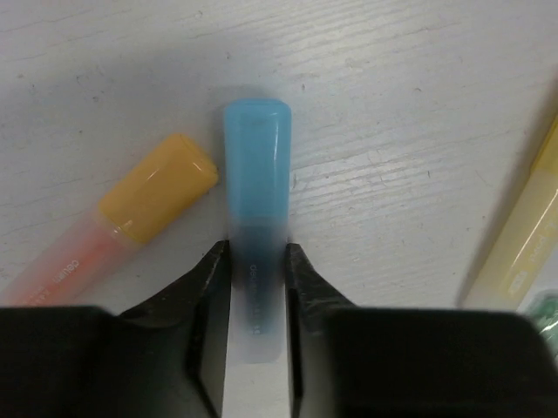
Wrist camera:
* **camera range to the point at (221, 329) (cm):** 11.1
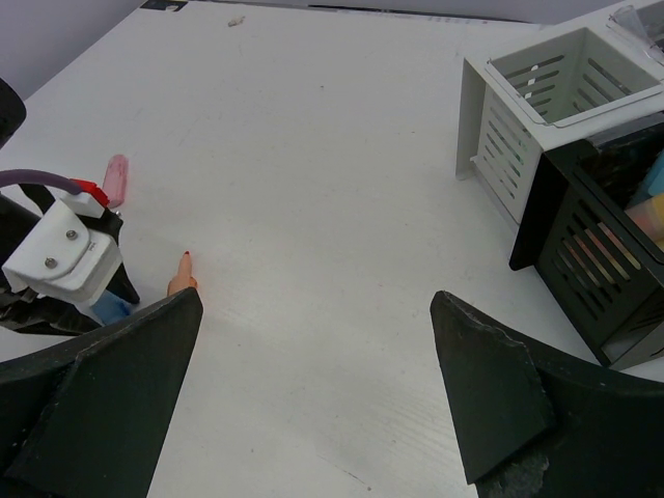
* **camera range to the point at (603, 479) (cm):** 6.2
